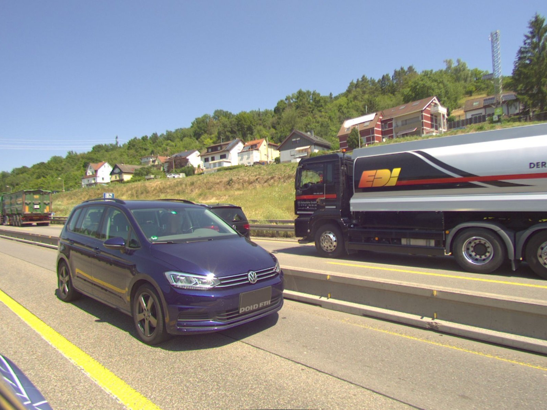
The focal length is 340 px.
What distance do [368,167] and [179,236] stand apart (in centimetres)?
599

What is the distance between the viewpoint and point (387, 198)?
28.4 ft

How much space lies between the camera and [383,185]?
28.9ft

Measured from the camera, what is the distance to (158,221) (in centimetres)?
654

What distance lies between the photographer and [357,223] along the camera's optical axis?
963 cm

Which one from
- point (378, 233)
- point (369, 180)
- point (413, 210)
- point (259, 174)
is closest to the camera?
point (413, 210)

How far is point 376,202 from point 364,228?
938mm

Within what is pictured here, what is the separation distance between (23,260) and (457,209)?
12.3 meters

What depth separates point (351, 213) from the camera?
9432mm

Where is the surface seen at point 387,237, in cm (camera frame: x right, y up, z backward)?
(293, -80, -867)

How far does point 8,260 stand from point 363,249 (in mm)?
10787

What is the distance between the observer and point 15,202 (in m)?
38.0

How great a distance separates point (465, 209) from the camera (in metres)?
7.38

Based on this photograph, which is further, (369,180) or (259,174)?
(259,174)

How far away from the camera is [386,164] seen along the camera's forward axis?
340 inches

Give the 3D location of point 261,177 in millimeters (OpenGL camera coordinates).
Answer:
(-2092, 4910, -63215)

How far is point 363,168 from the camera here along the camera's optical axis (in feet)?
30.4

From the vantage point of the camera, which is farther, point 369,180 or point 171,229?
point 369,180

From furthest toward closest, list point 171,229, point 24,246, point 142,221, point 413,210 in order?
1. point 24,246
2. point 413,210
3. point 142,221
4. point 171,229

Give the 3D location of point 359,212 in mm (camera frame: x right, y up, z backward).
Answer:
(2367, -203, -9302)

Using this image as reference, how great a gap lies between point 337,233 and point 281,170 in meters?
52.9

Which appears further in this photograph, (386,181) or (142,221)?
(386,181)

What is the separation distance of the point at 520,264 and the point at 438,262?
169cm
